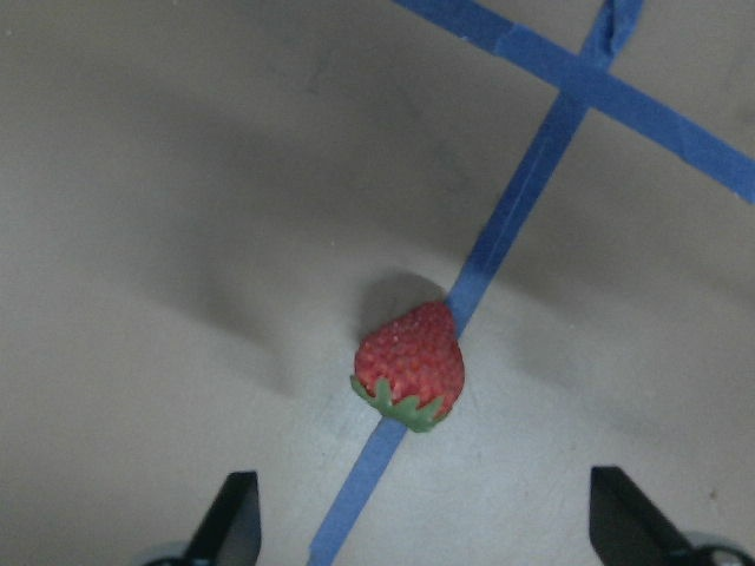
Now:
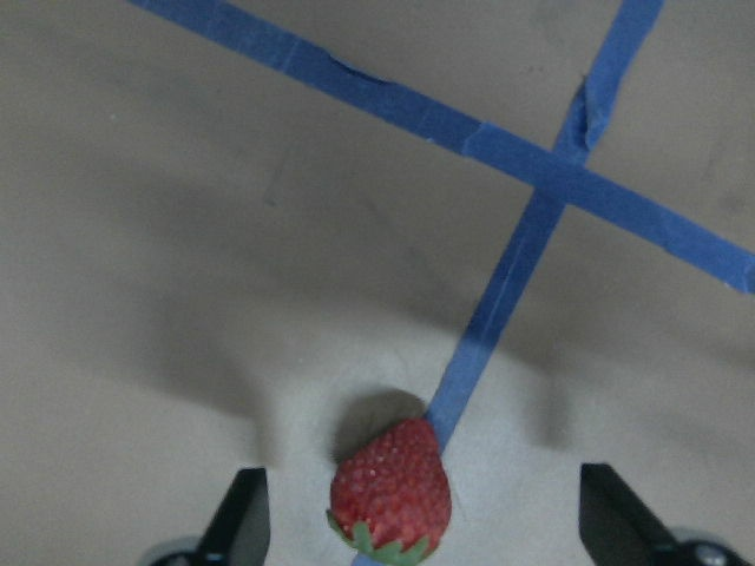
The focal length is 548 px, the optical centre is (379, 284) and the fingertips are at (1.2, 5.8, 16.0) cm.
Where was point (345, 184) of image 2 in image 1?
[383, 76]
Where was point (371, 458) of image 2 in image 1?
[394, 328]
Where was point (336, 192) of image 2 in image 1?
[375, 84]
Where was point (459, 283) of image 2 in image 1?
[483, 179]
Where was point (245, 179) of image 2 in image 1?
[291, 68]
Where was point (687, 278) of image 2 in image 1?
[699, 188]
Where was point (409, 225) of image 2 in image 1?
[440, 120]
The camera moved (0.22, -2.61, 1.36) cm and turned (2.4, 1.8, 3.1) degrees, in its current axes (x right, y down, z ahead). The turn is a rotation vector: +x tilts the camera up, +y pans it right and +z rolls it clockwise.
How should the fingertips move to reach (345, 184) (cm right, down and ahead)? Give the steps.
Same point in image 1: (383, 76)
Lens distortion: small
With the camera's turn undone = (383, 76) rotated by (-2.4, -1.8, -3.1) degrees = (355, 102)
Disparity in y = 102 - 184 = -82 px
Pixels from centre = 102 - 284 = -182 px
Depth = (focal length * move down - pixels from centre * move ahead) / disparity = (548 * (-2.61) - (-182) * 1.36) / (-82) = (-1430.28 - (-247.52)) / (-82) = -1182.76 / (-82) = 14.4 cm
Right of the camera = (x - centre x) * depth / focal length = (345 - 379) * 14.4 / 548 = -0.9 cm
Down from the camera = (y - centre y) * depth / focal length = (184 - 284) * 14.4 / 548 = -2.6 cm
From the fingertips = (right, down, depth) - fingertips = (-0.9, -2.6, 14.4) - (1.2, 5.8, 16.0) = (-2.1, -8.4, -1.6) cm
If I closed now, would that point be between the fingertips? no
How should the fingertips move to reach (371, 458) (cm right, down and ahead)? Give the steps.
Same point in image 1: (394, 328)
Lens distortion: small
With the camera's turn undone = (394, 328) rotated by (-2.4, -1.8, -3.1) degrees = (380, 351)
Disparity in y = 351 - 458 = -107 px
Pixels from centre = 351 - 284 = 67 px
Depth = (focal length * move down - pixels from centre * move ahead) / disparity = (548 * (-2.61) - 67 * 1.36) / (-107) = (-1430.28 - 91.12) / (-107) = -1521.4 / (-107) = 14.2 cm
Right of the camera = (x - centre x) * depth / focal length = (371 - 379) * 14.2 / 548 = -0.2 cm
Down from the camera = (y - centre y) * depth / focal length = (458 - 284) * 14.2 / 548 = 4.5 cm
From the fingertips = (right, down, depth) - fingertips = (-0.2, 4.5, 14.2) - (1.2, 5.8, 16.0) = (-1.4, -1.3, -1.8) cm
If I closed now, would that point be between the fingertips? maybe
